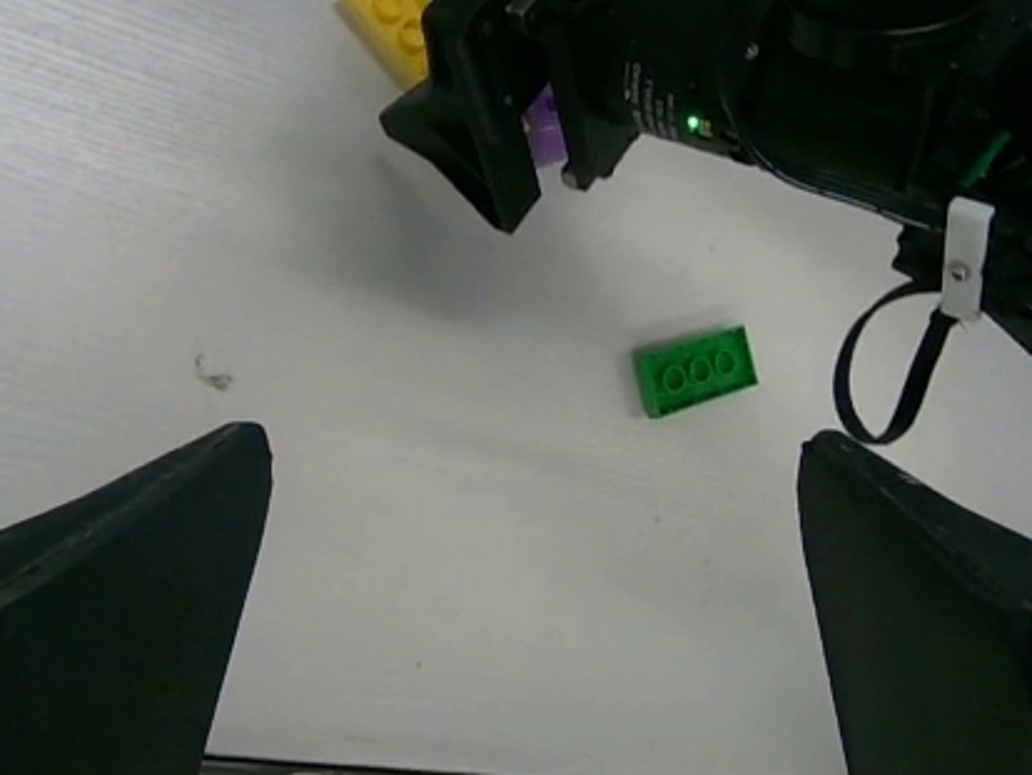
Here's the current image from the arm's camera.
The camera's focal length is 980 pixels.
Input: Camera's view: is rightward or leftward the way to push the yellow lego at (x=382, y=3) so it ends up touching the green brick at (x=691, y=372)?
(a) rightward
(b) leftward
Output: a
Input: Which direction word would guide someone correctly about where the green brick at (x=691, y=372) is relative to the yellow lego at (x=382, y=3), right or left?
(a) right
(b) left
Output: a
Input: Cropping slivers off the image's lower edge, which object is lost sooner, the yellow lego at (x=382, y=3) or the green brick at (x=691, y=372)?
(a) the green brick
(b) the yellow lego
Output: a
